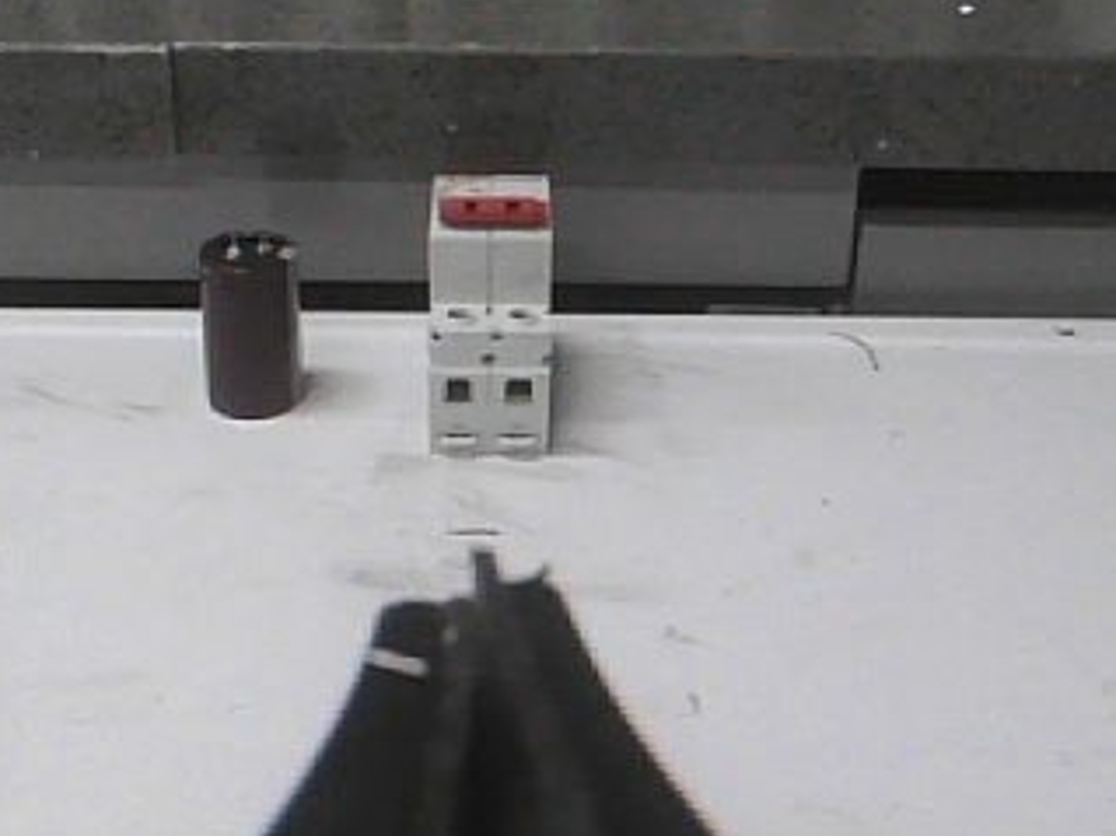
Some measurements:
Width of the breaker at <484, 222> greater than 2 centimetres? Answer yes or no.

Yes

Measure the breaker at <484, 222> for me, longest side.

8.1 centimetres

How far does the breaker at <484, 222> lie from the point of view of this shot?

49.6 centimetres

